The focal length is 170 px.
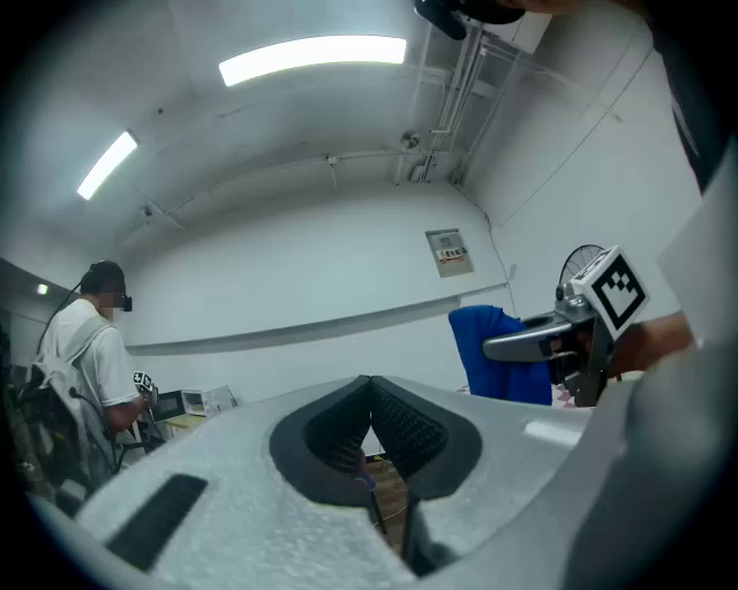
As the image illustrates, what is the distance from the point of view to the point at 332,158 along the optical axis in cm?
138.5

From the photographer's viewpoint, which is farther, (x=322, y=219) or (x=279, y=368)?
(x=322, y=219)

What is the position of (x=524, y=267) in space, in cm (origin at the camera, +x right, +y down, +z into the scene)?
(157.2, -23.4, 141.8)

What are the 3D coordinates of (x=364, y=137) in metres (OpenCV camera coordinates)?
(-0.047, -1.594, 1.457)

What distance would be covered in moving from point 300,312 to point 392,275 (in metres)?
0.890

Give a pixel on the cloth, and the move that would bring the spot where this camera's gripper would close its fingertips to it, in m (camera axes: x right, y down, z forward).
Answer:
(507,379), offset (0.168, 0.060, 0.062)

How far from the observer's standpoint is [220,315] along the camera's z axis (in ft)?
4.603

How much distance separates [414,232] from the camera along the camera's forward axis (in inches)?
67.43

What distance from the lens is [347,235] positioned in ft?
5.447

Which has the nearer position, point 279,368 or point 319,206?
point 279,368

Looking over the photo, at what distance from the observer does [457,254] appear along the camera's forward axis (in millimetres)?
1696

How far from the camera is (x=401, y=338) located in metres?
1.586

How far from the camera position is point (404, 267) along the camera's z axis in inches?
63.14

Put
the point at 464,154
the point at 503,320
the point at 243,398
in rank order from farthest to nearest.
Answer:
the point at 464,154 → the point at 243,398 → the point at 503,320

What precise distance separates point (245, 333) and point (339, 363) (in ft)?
3.042

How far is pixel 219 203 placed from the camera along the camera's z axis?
5.078ft

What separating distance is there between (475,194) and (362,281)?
1.818 meters

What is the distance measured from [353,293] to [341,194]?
1163 millimetres
